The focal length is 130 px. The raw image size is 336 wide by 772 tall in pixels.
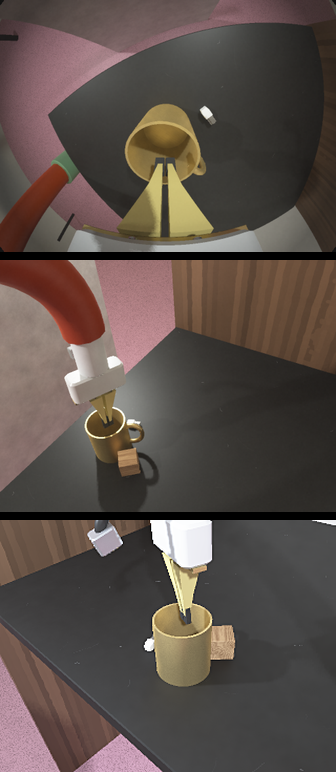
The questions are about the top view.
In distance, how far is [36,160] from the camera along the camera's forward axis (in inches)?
57.89

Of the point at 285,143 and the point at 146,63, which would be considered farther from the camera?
the point at 285,143

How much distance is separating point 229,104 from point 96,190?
41.2 cm

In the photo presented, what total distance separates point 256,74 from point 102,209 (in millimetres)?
2544

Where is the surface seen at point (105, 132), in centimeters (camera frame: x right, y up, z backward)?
(-12.6, -1.4, -24.1)

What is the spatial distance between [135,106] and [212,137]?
155 mm

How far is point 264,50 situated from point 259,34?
0.114ft

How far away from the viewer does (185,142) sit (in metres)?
0.223

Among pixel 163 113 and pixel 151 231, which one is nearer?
pixel 151 231

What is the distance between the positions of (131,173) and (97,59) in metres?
1.114

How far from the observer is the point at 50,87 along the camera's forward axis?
3.336ft

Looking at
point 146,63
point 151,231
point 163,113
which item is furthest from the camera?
point 146,63

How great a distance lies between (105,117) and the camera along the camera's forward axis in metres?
0.229

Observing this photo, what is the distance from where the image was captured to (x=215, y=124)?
226mm

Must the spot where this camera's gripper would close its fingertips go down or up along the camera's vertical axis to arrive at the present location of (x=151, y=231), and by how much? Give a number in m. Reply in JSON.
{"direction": "down", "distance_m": 0.016}

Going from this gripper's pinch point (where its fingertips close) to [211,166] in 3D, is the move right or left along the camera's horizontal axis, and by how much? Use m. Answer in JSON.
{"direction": "right", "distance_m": 0.098}

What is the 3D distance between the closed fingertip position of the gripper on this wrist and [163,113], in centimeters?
5.7

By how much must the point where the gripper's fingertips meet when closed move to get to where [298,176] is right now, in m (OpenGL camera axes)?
(0.505, -0.155, -0.132)

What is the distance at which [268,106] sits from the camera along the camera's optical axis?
0.208 metres

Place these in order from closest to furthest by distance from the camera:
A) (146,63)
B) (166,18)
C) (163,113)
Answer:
(163,113) < (146,63) < (166,18)

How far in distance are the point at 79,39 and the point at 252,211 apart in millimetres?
1758

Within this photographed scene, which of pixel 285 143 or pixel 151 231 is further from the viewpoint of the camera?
pixel 285 143

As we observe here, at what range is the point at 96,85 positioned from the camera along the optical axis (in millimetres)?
208

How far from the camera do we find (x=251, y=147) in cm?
24.1

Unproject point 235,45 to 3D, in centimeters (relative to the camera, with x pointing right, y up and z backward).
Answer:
(12.0, 14.2, -17.4)

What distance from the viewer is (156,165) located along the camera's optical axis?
0.134 metres

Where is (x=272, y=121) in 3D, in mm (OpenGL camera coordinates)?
(231, 9, -218)
